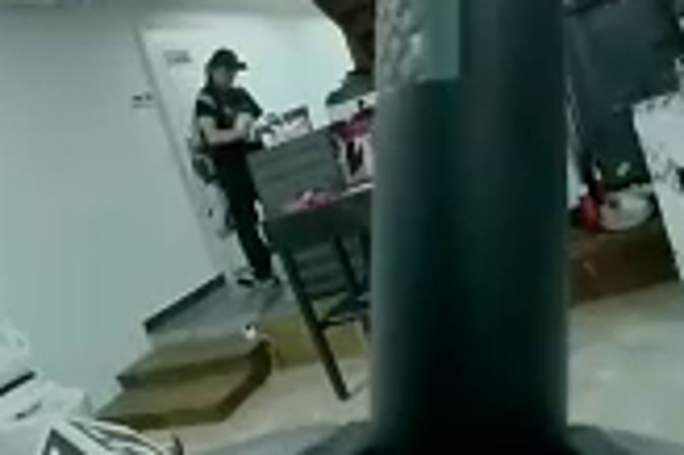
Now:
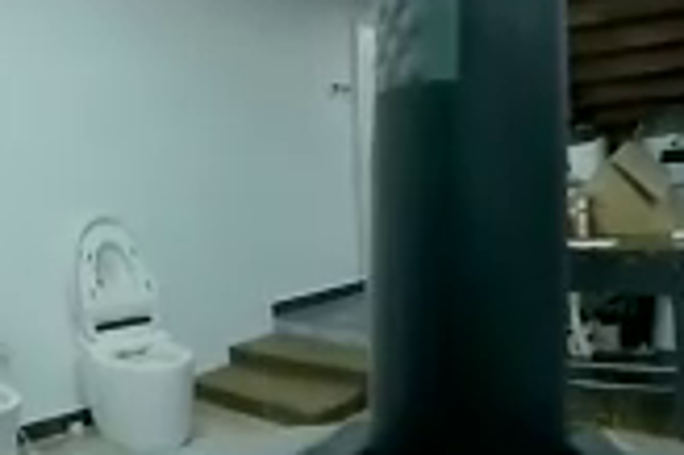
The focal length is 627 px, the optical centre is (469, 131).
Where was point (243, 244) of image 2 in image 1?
[94, 273]
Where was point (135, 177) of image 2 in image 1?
out of view
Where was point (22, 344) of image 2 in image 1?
out of view
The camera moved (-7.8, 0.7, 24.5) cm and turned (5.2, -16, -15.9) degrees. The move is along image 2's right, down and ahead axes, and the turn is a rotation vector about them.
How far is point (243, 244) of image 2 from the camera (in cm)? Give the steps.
In image 1: (94, 273)
Lens distortion: too large to triangulate
Depth by eye ≈ 360.0 cm
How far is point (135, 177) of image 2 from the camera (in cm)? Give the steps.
In image 1: out of view, so can't triangulate
Depth by eye ≈ 301.5 cm
